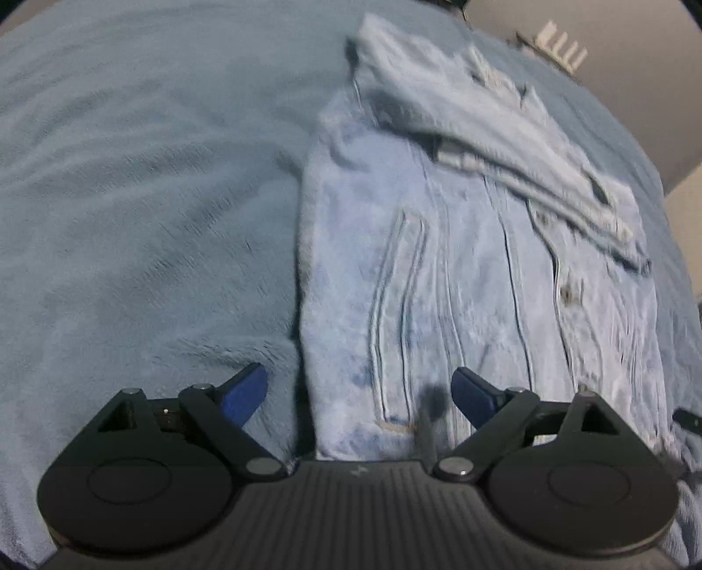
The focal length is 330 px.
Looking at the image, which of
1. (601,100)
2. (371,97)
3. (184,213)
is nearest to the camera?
(184,213)

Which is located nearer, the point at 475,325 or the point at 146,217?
the point at 146,217

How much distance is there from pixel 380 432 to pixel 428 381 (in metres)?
0.04

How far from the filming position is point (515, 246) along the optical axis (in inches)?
9.90

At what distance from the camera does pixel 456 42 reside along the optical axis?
495 mm

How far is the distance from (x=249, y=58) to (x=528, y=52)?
1.61 meters

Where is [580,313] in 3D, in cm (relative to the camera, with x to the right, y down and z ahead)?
(20.7, 2.2, 25.2)

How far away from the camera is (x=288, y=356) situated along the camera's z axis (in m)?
0.16

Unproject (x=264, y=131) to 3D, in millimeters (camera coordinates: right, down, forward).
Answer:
(-67, -115, 211)

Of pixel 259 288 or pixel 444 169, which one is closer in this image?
pixel 259 288

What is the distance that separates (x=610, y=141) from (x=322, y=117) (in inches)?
32.37

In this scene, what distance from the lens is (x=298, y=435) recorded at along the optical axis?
0.14 meters

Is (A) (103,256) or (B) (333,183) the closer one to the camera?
(A) (103,256)

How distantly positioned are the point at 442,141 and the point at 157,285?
0.26m

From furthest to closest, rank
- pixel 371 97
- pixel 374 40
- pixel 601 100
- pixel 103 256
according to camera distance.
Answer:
pixel 601 100 → pixel 374 40 → pixel 371 97 → pixel 103 256

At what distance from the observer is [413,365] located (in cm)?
16.4

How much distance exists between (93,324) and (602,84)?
7.552ft

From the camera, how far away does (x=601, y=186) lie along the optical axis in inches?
14.53

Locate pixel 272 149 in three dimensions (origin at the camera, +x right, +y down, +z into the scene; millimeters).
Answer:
(-58, -96, 204)

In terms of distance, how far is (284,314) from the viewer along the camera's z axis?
0.557 ft

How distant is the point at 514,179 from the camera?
30.1 centimetres

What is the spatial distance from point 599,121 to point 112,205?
1.04 m

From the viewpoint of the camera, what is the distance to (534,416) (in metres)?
0.08
